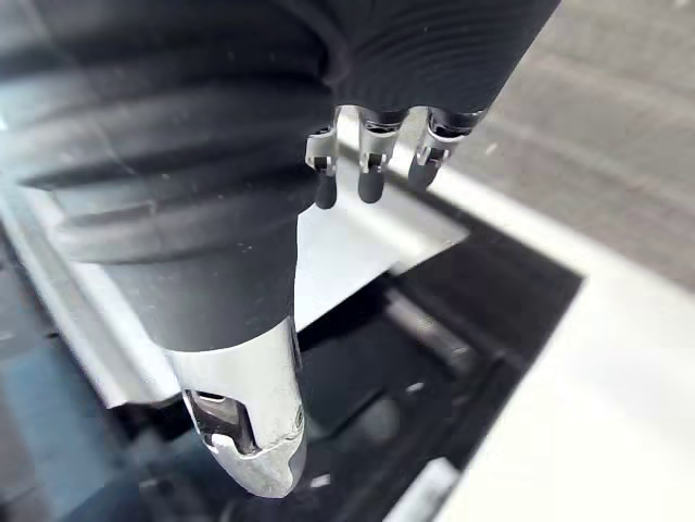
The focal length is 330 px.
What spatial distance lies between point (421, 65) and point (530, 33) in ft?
0.078

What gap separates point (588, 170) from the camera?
19.04 inches

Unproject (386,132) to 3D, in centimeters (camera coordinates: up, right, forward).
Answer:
(6.2, 2.1, 14.6)

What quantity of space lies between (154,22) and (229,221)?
0.083ft

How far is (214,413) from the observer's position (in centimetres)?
6.6

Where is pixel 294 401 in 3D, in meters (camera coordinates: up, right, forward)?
(-0.029, -0.010, 0.074)

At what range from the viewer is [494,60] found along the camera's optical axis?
0.250ft

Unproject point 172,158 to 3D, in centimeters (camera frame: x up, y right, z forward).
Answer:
(1.6, -2.3, 4.6)

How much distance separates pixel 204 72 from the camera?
0.044 metres

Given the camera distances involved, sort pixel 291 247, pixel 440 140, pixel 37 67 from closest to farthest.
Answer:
pixel 37 67
pixel 291 247
pixel 440 140

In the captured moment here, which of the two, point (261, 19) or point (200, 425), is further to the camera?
point (200, 425)

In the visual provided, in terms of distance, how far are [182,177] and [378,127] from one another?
0.112 metres

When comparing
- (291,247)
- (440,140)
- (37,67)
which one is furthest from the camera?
(440,140)

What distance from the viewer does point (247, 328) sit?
0.197ft

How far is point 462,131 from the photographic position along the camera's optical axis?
0.130 metres

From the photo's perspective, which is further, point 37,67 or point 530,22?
point 530,22

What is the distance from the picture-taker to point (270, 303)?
0.061 metres

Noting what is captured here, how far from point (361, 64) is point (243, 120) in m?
0.038

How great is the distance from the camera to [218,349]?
2.38 inches

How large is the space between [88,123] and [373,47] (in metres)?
0.053

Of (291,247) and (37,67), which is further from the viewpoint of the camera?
(291,247)

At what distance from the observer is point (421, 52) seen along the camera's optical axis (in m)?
0.071
